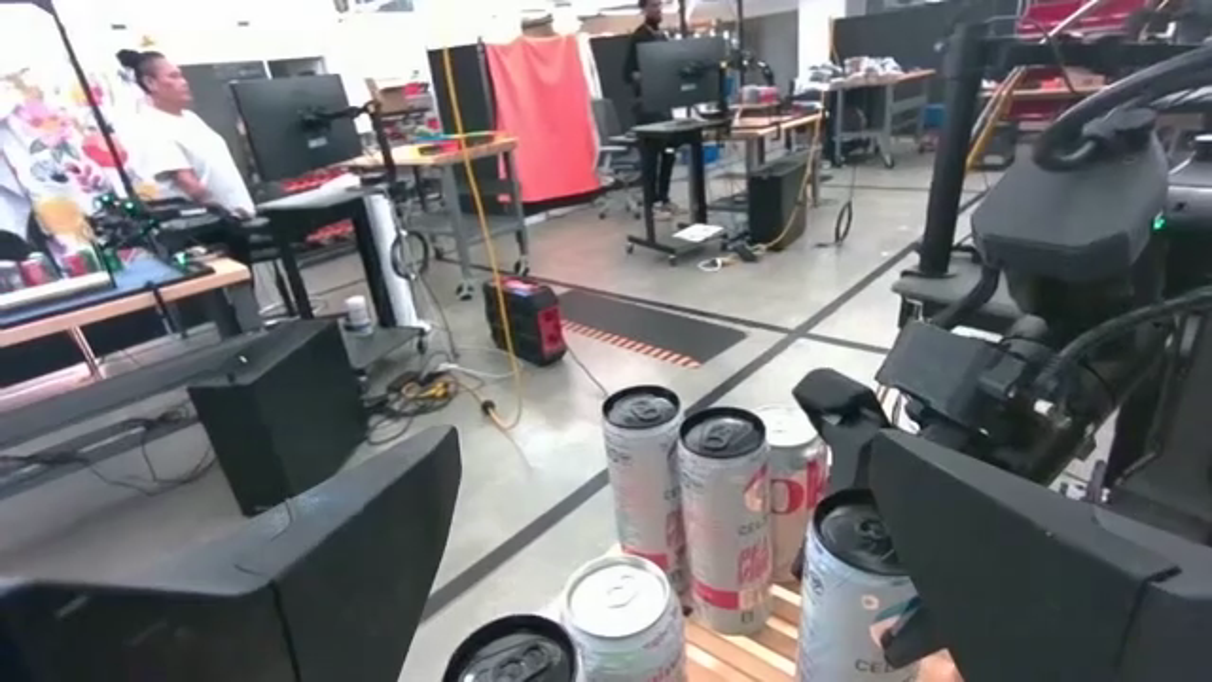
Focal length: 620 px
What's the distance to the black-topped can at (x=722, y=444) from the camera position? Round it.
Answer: 37 cm
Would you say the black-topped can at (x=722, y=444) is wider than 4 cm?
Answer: yes
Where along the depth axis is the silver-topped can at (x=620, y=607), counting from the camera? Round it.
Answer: 30 cm
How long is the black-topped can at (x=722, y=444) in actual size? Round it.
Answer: 16 cm
